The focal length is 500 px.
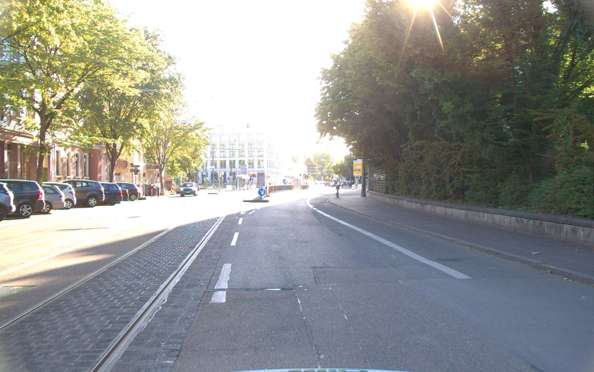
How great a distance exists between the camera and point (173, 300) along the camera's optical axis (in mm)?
6619

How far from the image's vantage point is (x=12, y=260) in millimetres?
10383

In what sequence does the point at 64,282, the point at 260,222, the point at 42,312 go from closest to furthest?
the point at 42,312
the point at 64,282
the point at 260,222

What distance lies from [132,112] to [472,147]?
1275 inches

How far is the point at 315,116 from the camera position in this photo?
3323 centimetres

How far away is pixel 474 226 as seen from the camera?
53.5 ft

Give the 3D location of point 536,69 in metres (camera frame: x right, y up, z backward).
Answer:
(7.13, 3.27, -15.20)

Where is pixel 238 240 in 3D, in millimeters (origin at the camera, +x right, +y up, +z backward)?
(-1710, -1486, -13553)

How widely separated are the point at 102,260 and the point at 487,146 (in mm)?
12689

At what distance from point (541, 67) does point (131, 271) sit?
12.6 metres

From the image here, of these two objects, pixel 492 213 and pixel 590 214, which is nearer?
pixel 590 214

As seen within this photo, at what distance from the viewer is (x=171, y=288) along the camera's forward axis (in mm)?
7637

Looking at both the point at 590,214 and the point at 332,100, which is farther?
the point at 332,100

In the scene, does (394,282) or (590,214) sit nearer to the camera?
(394,282)

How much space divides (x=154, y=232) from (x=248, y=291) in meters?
9.35

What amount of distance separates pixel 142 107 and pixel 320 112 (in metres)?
15.8

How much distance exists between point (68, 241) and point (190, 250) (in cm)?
446

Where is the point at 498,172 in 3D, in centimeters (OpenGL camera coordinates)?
(744, 36, -1894)

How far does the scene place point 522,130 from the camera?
14.7m

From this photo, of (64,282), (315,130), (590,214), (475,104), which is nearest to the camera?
(64,282)

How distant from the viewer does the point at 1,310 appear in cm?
624

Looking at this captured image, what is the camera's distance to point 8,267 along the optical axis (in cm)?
953

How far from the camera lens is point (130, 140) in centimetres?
3843
